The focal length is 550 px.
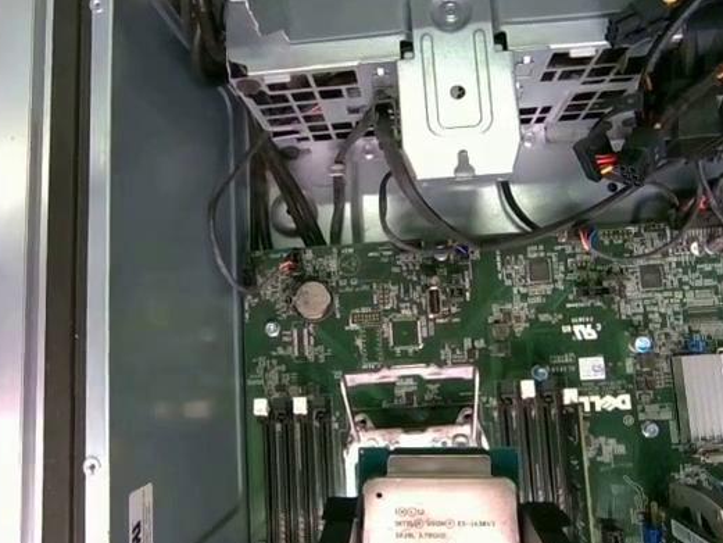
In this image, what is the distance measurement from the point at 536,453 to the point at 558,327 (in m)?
0.07

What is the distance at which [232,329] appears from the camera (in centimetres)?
29.8

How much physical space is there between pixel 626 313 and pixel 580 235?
0.05 m

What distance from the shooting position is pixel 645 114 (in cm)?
21.8

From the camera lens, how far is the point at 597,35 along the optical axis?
22.0cm

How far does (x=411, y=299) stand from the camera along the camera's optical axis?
0.30 m

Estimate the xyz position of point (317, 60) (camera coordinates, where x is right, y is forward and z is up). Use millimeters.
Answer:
(-18, 228, 87)

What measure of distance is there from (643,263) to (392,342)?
0.14 metres

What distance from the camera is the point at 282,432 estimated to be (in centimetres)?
29.2

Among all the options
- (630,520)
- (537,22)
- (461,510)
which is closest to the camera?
(461,510)

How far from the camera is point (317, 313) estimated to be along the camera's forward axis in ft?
0.97

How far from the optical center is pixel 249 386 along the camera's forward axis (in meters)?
0.30

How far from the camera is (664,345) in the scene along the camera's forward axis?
0.930 feet

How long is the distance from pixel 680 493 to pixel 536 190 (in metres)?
0.17

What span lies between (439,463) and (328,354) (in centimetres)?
14.6

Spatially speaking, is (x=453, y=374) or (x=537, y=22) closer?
(x=537, y=22)

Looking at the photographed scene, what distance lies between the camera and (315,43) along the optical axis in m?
0.23

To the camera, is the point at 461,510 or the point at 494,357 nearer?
the point at 461,510

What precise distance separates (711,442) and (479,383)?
12.3 cm

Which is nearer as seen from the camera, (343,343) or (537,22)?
(537,22)

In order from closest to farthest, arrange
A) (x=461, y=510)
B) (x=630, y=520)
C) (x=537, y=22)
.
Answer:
(x=461, y=510), (x=537, y=22), (x=630, y=520)

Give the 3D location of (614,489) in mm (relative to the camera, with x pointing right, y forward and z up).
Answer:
(131, 279, -113)

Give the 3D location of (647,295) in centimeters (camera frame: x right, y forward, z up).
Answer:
(15.2, 28.8, -1.3)
